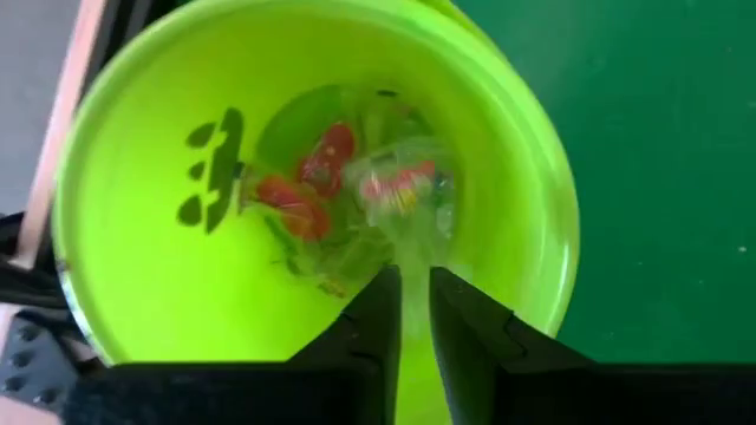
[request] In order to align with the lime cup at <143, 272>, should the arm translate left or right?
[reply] left
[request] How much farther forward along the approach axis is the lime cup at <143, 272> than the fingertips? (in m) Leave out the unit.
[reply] 0.022
